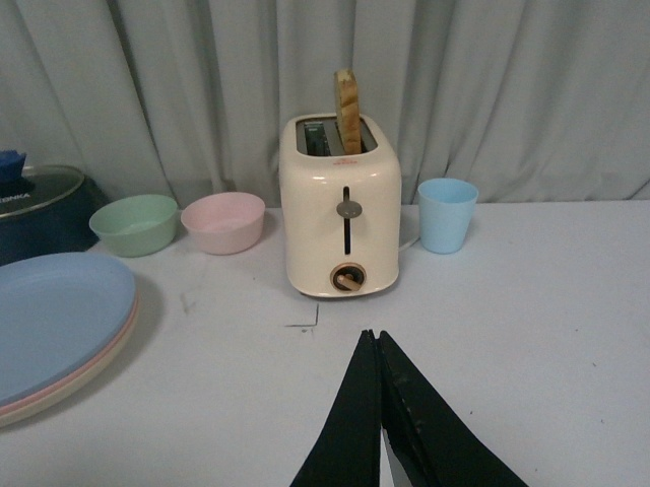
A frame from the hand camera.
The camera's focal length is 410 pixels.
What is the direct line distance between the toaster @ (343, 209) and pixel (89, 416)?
Roughly 29.5 cm.

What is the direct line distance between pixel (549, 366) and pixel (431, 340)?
Roughly 11.4 cm.

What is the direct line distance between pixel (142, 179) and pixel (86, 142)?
Roughly 8.9 cm.

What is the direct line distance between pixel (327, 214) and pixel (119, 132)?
Roughly 36.5 cm.

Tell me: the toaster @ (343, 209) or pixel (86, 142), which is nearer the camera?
Should be the toaster @ (343, 209).

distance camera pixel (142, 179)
It's roughly 62.3 cm from the lens.

